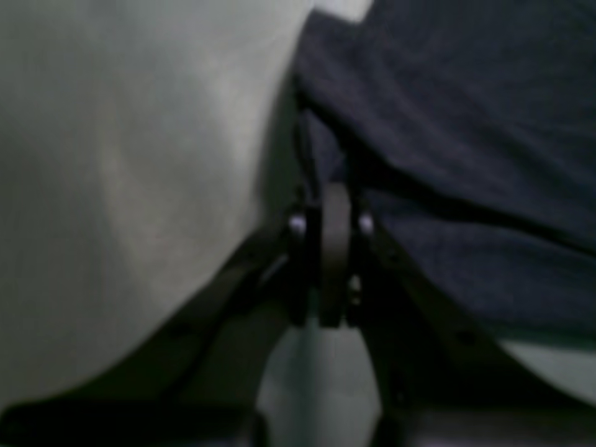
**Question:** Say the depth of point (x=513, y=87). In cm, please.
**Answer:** 16.4 cm

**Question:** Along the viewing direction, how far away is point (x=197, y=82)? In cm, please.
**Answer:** 14.3 cm

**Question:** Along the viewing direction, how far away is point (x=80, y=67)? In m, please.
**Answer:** 0.136 m

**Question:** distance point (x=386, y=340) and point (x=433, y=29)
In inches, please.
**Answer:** 6.0 in

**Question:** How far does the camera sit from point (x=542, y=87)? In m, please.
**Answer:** 0.167 m

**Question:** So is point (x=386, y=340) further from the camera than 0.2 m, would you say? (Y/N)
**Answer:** N

